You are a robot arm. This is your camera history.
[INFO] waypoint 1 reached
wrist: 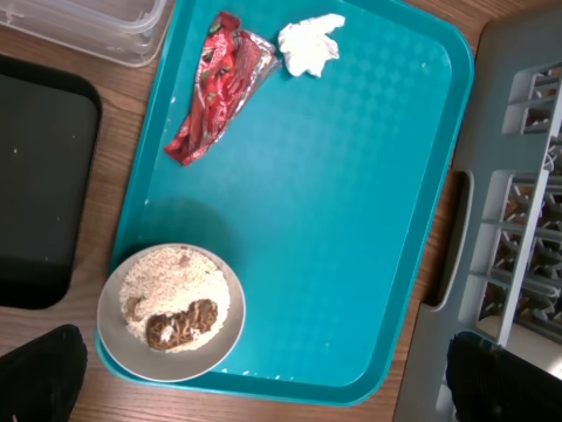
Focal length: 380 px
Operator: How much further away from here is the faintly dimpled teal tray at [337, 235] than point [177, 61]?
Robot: 6.6 centimeters
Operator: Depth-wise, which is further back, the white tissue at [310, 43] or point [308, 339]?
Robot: point [308, 339]
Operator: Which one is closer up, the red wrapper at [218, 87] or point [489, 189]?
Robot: the red wrapper at [218, 87]
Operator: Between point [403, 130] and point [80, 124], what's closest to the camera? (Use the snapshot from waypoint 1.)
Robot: point [80, 124]
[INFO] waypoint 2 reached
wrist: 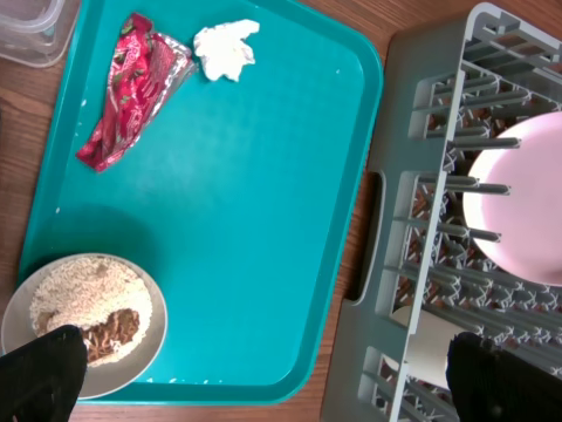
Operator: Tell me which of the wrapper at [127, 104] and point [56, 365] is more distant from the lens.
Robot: the wrapper at [127, 104]
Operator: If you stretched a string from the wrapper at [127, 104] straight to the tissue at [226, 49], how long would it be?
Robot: 10.0 centimeters
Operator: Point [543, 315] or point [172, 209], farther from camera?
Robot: point [543, 315]
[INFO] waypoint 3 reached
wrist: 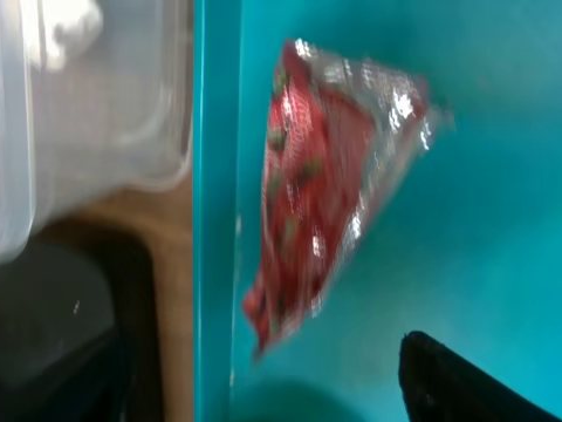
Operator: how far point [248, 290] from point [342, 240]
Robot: 6.6 centimeters
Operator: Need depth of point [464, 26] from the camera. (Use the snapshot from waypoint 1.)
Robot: 41.2 centimeters
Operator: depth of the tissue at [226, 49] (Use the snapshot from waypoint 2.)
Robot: 33.9 centimeters
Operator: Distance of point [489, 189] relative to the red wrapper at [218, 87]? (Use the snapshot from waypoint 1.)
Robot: 28.2 centimeters
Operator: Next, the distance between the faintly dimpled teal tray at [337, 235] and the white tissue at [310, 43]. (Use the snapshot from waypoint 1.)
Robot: 18.5 centimeters
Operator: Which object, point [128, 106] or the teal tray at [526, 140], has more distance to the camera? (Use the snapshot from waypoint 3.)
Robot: point [128, 106]
